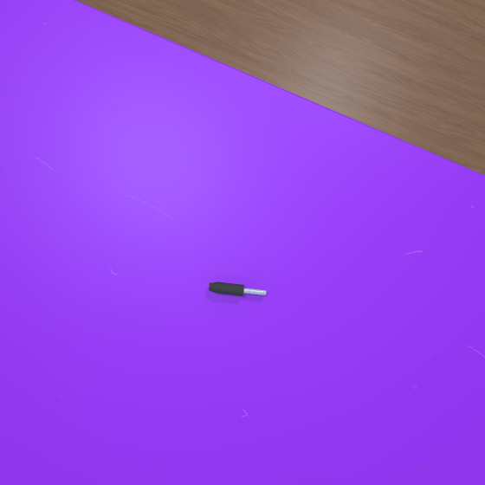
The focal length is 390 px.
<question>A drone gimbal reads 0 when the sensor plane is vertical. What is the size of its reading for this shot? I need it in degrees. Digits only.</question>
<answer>88</answer>
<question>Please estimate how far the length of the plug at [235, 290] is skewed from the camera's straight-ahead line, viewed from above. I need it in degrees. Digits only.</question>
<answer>87</answer>
